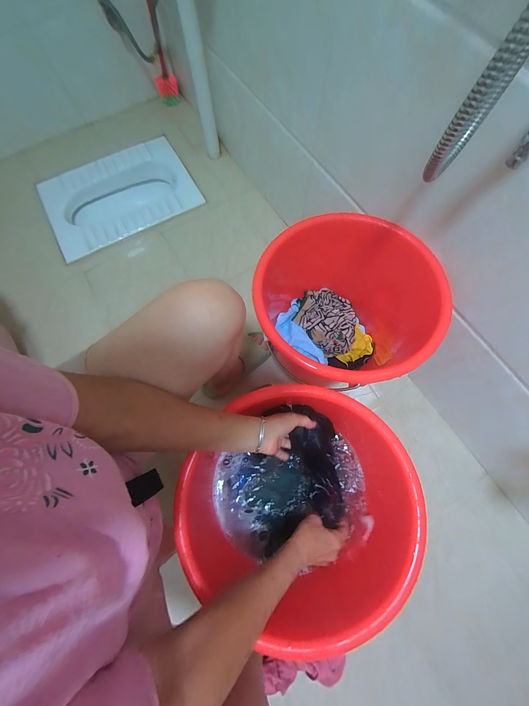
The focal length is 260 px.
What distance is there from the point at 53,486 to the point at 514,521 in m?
0.991

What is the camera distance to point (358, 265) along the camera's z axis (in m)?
0.645

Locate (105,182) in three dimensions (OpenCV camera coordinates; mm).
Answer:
(-658, -706, 1068)

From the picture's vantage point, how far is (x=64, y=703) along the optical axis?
6.79 inches

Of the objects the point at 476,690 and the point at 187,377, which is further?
the point at 476,690

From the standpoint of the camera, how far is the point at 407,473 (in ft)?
1.286

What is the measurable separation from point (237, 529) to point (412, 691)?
0.596 metres

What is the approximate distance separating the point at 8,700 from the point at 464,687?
0.934 meters

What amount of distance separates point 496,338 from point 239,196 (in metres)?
0.941

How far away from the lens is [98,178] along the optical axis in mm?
1055

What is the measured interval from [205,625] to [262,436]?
0.214 metres

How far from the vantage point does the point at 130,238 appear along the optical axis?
3.107 ft

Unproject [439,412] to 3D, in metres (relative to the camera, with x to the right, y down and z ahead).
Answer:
(0.491, 0.167, 0.726)

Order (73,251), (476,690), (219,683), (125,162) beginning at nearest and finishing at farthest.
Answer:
(219,683) < (476,690) < (73,251) < (125,162)

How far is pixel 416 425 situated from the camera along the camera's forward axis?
0.742 meters

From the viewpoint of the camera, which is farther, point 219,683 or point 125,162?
point 125,162

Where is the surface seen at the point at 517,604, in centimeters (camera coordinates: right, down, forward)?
(61.0, 60.8, 62.3)

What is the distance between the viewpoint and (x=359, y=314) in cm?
76.2

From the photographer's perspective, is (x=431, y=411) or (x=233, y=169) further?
(x=233, y=169)

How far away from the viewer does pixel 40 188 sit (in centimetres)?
104.2

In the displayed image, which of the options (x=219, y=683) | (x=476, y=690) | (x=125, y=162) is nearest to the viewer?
(x=219, y=683)

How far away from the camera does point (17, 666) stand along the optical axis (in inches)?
6.00

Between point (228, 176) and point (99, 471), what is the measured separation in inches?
46.21
